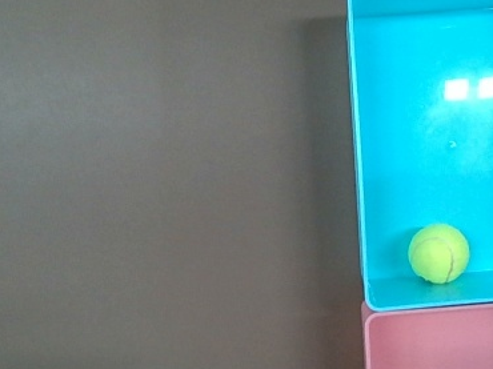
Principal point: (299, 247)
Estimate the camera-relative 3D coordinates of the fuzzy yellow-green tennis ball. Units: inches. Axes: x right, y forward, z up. (5.9, 21.7, -0.2)
